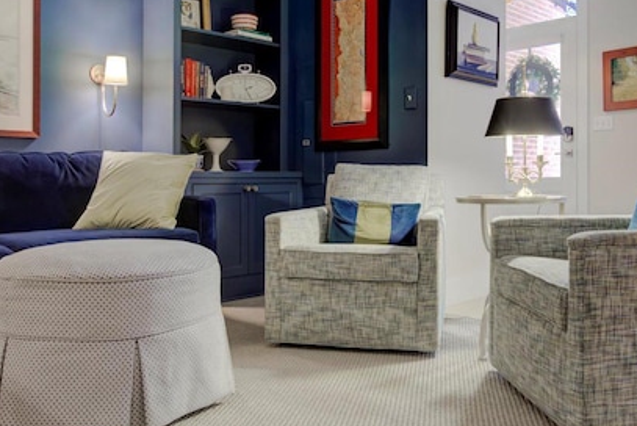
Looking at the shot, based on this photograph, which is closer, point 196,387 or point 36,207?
point 196,387

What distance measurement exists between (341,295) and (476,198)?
2.36 ft

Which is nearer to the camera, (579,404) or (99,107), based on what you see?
(579,404)

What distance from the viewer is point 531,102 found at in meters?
2.72

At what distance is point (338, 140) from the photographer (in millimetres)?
3963

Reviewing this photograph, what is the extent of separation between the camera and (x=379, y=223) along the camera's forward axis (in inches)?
114

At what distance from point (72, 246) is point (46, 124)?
1730 millimetres

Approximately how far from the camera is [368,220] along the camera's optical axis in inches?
114

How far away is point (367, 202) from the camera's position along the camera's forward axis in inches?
118

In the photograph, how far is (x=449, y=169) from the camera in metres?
3.63

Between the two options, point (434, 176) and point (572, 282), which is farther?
point (434, 176)

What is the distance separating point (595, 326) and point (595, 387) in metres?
0.16

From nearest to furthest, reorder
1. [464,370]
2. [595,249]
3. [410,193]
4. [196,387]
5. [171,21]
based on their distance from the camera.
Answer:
[595,249] < [196,387] < [464,370] < [410,193] < [171,21]

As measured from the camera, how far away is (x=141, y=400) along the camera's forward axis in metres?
1.79

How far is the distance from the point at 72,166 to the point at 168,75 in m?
0.80

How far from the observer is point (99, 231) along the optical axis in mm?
3053

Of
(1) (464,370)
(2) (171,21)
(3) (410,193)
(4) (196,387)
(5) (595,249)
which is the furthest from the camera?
(2) (171,21)

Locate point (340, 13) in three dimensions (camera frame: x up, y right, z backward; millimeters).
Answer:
(1236, 141, -3942)

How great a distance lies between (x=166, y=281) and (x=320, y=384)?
27.5 inches

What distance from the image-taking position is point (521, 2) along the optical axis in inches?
226

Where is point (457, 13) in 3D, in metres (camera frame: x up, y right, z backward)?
(1.15, 0.80, -3.60)

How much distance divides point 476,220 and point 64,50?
2.55 m

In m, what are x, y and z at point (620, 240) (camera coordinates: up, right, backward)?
(-0.07, 0.79, -1.59)
